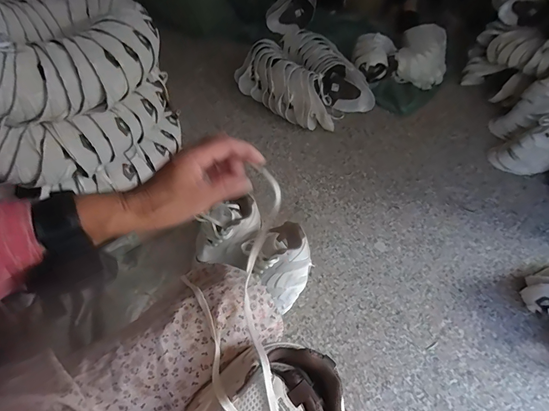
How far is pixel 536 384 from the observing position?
2.689 ft

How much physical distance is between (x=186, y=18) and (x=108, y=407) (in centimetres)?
141.7

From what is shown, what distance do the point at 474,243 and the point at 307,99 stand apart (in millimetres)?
712

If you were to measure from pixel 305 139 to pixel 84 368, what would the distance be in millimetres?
1009

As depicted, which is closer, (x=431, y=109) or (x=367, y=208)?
(x=367, y=208)

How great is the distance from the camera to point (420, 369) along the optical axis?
816mm

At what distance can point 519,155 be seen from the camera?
119.0 centimetres

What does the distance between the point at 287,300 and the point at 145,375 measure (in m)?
0.461

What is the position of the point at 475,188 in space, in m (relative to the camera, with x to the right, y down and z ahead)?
(0.681, -0.056, 1.178)

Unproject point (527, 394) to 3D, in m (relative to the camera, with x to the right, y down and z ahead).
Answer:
(0.584, 0.437, 0.805)

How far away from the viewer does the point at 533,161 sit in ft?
3.966

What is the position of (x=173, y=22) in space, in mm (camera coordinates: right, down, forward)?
(-396, -720, 1369)

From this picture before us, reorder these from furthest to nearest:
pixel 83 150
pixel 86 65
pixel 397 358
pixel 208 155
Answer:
pixel 397 358, pixel 83 150, pixel 86 65, pixel 208 155

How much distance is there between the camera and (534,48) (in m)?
1.341

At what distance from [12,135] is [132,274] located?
16.41 inches

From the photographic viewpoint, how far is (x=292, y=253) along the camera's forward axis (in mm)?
769

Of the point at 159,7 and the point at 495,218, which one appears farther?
the point at 159,7

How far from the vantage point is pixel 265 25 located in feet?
5.165

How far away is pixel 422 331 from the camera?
0.867m

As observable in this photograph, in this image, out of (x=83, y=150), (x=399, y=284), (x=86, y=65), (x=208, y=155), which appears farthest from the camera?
(x=399, y=284)

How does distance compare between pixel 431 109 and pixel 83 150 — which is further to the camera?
pixel 431 109

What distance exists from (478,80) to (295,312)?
131.1 centimetres

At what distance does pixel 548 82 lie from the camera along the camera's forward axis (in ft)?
4.167
